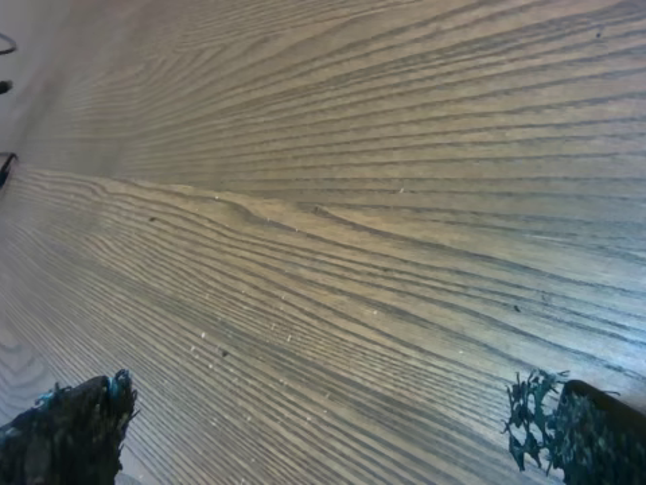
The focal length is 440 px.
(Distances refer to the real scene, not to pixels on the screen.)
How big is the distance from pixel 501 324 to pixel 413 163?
83mm

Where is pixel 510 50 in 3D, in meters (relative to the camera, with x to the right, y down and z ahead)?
(0.083, -0.084, 0.186)

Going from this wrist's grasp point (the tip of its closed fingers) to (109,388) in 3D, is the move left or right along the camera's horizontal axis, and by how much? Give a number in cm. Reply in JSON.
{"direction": "left", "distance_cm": 4.7}

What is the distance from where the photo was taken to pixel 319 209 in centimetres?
22.6

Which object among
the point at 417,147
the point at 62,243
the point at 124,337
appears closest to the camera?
the point at 417,147

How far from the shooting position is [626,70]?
0.502 feet

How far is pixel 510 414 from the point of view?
14.2cm

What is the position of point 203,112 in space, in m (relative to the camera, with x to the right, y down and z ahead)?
(-0.089, -0.098, 0.332)

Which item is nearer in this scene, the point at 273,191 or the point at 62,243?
the point at 273,191

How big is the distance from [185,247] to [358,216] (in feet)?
0.442

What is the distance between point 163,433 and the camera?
245mm

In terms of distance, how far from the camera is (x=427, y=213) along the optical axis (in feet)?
0.611

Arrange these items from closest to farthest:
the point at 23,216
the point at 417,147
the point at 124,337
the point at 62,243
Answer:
1. the point at 417,147
2. the point at 124,337
3. the point at 62,243
4. the point at 23,216

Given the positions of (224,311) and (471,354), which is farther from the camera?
(224,311)

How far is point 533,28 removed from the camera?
0.183m

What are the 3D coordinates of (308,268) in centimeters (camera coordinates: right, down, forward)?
(-0.7, 1.3, 21.8)

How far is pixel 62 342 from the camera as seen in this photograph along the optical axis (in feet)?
1.153

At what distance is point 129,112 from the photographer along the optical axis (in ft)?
1.372

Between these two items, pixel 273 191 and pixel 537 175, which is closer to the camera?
pixel 537 175

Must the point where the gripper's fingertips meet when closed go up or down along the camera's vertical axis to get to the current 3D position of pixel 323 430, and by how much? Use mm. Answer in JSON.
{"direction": "down", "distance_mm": 45}

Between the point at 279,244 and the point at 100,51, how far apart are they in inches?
17.51

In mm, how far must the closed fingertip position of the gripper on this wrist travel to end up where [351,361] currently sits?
93

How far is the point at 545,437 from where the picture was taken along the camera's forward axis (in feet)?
0.439

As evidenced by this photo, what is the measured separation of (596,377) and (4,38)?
97.2 centimetres

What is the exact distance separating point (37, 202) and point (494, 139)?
0.497m

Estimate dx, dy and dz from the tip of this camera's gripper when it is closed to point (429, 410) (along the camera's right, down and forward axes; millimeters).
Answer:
(35, 28, 65)
